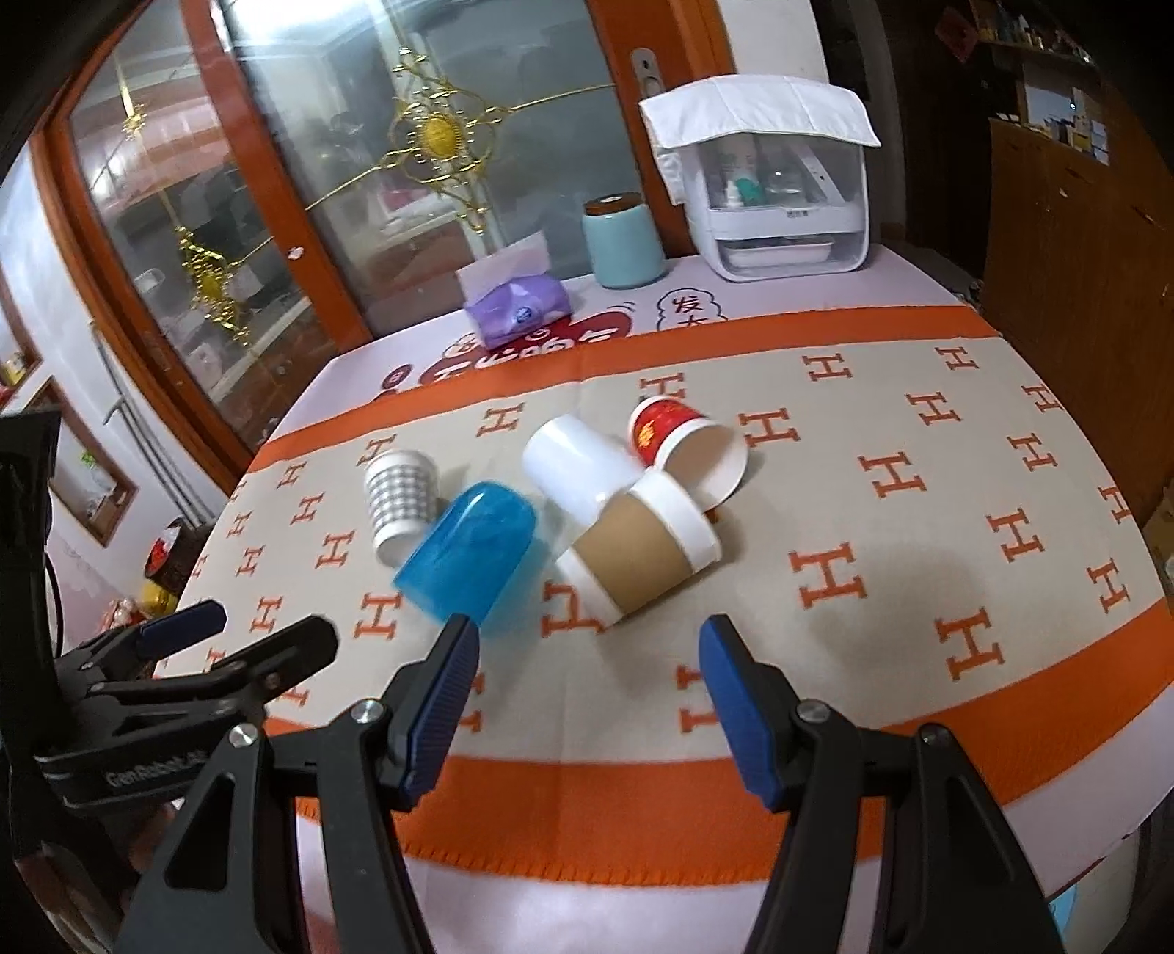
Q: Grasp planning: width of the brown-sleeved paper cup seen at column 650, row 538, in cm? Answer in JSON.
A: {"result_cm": 8}
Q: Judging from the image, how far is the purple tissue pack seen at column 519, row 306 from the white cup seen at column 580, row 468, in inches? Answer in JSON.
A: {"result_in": 14}
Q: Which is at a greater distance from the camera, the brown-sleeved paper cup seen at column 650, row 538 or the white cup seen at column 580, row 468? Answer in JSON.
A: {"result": "white cup"}
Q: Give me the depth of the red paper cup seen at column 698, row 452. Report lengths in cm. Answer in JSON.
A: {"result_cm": 30}
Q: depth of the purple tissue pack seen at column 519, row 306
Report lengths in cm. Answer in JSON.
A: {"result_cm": 56}
